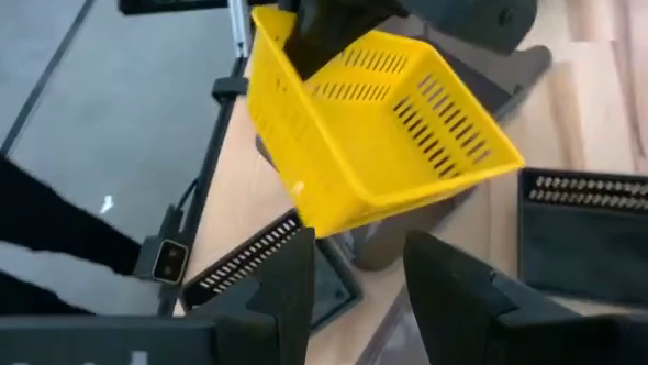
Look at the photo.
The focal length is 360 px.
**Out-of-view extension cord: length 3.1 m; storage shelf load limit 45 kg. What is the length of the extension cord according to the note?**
The extension cord is 3.1 m long.

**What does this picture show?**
A robot workspace seen from a wrist or gripper camera, with a yellow plastic basket held above a wooden table and dark slotted containers around it.

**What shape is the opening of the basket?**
It is roughly rectangular.

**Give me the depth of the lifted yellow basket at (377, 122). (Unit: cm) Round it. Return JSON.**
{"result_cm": 27}

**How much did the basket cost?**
The photo can't tell.

